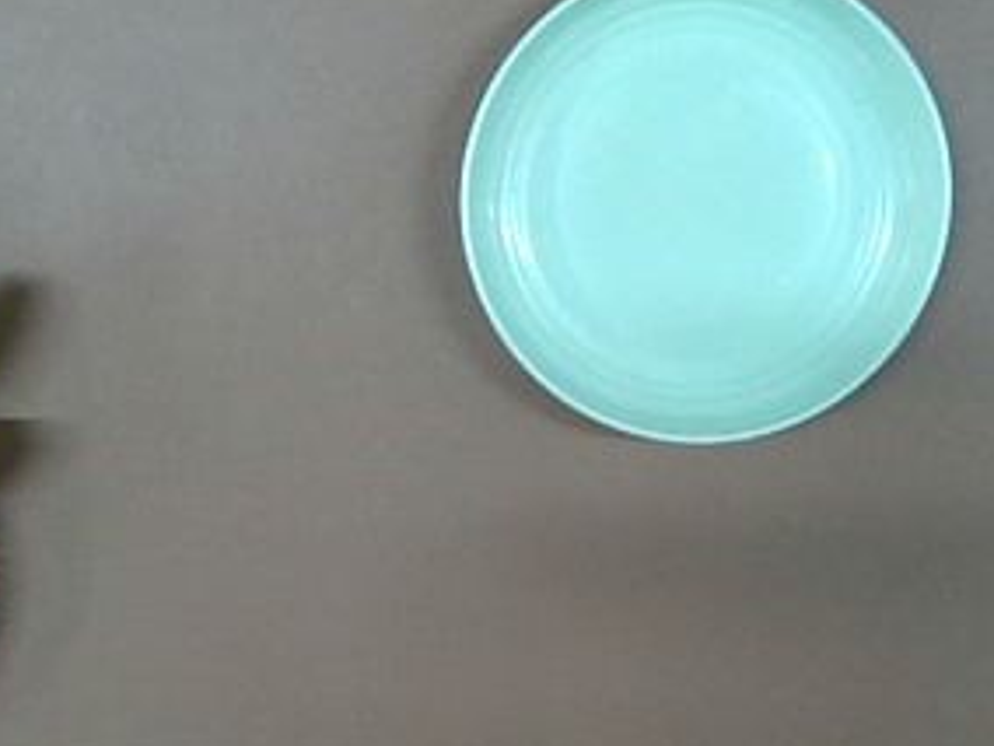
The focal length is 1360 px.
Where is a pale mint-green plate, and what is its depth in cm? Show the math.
Pixel: (705, 180)
Opposite edges: (463, 197), (950, 197)
Apparent span = 950 - 463 = 487 px
Actual span ~ 19.7 cm
Depth = focal length * actual span / apparent span = 1360 * 19.7 / 487 = 55.0 cm
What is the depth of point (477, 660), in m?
0.607
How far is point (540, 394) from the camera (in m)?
0.590
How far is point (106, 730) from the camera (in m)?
0.618
